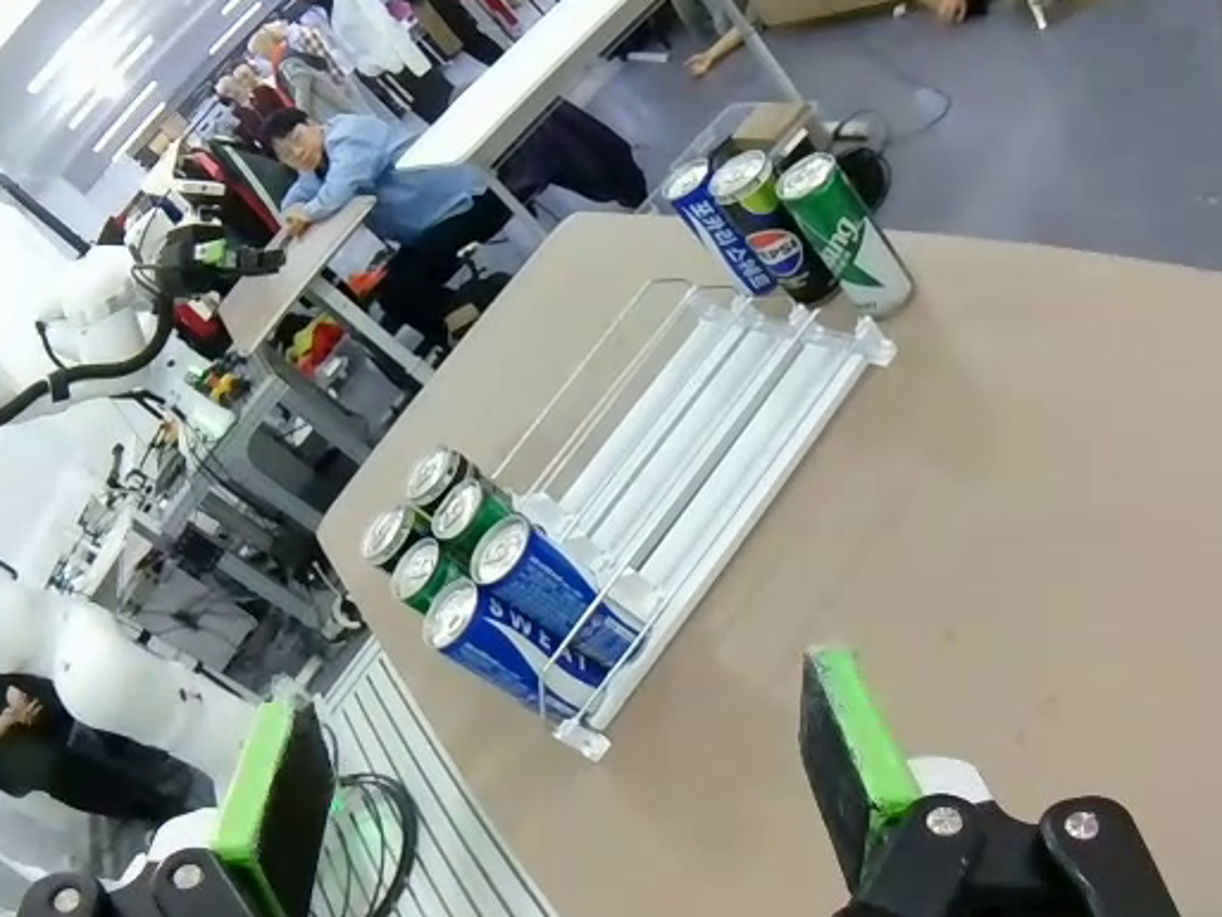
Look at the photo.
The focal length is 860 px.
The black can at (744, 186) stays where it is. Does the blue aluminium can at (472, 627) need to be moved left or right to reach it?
Right
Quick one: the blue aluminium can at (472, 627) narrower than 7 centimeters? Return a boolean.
True
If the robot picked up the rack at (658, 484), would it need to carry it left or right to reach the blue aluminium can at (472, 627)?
Left
